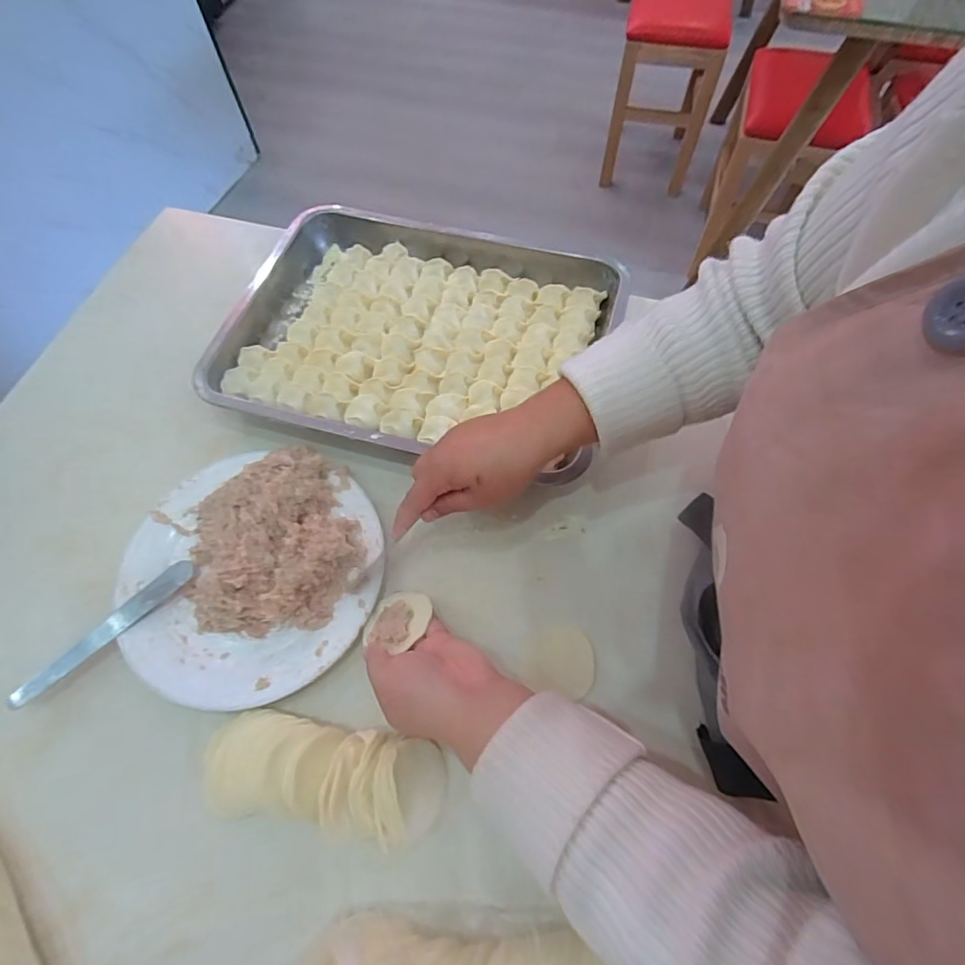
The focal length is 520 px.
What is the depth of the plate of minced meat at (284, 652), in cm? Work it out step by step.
Opposite edges: (116, 581), (383, 581)
Actual span ≈ 23.0 cm
Apparent span = 383 - 116 = 267 px
Depth = focal length · actual span / apparent span = 520 · 23.0 / 267 = 44.8 cm
